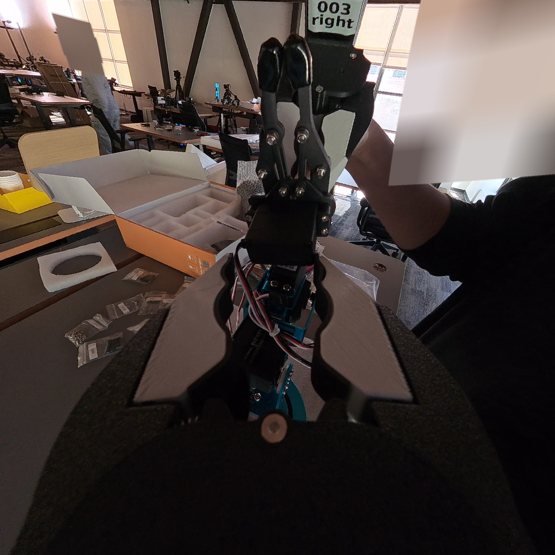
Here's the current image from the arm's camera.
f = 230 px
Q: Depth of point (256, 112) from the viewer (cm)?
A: 407.7 centimetres
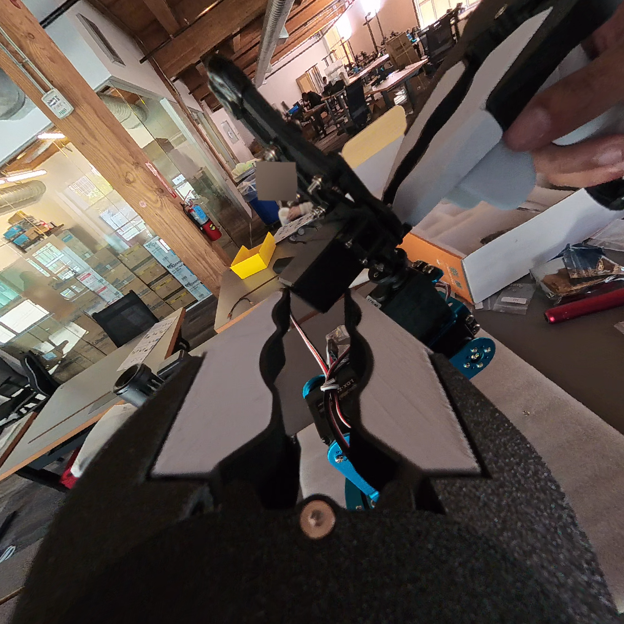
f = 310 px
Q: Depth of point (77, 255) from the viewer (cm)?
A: 402.8 centimetres
